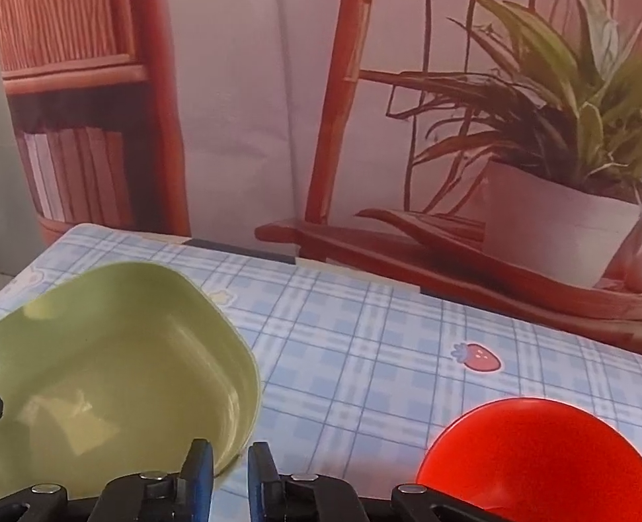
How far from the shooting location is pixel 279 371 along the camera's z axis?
0.867 ft

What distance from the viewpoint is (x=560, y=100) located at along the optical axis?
0.324 meters

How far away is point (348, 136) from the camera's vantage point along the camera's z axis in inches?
15.18

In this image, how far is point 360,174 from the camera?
15.85 inches

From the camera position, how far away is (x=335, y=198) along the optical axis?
1.382 ft

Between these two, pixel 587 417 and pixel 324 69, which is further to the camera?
pixel 324 69

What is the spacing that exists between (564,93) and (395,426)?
0.267 metres

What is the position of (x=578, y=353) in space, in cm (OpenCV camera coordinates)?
(17.9, 5.5, 30.1)

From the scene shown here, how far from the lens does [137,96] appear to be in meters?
0.393

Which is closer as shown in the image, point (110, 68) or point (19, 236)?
point (110, 68)

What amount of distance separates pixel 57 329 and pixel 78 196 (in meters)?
0.312

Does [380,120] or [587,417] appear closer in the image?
[587,417]

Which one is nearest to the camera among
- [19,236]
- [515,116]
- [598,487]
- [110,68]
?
[598,487]

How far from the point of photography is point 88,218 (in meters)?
0.472

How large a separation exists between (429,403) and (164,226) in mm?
316

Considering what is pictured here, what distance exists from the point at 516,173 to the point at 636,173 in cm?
10.6

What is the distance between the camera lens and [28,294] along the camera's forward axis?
0.996ft

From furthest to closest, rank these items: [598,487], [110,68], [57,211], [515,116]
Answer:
[57,211]
[110,68]
[515,116]
[598,487]

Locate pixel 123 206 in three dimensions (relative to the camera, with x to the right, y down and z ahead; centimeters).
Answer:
(-19.1, -5.8, 45.7)

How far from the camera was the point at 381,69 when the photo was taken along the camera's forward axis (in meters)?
0.349

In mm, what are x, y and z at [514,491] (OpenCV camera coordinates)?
(89, 95, 188)

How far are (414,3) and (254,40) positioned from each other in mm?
123

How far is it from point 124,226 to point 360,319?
0.284 metres
